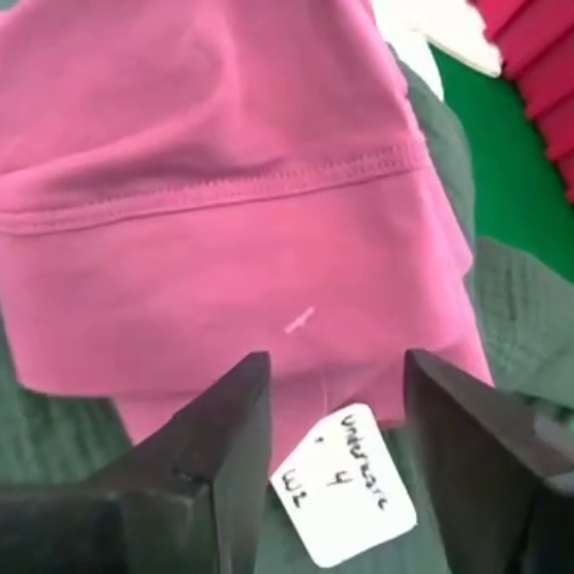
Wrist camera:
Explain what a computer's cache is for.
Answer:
A cache keeps frequently used data close at hand so that it can be accessed more quickly.
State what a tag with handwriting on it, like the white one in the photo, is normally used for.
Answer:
Labelling or identifying an item
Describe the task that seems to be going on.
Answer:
The gripper seems to be reaching for a tagged piece of pink fabric, perhaps to pick it up or handle it.
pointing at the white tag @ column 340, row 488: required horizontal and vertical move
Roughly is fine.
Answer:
0 cm to the right and 6 cm down.
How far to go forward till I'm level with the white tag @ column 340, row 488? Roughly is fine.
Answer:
3 cm.
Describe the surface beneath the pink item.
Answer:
The pink item is lying on dark green, wrinkled fabric.
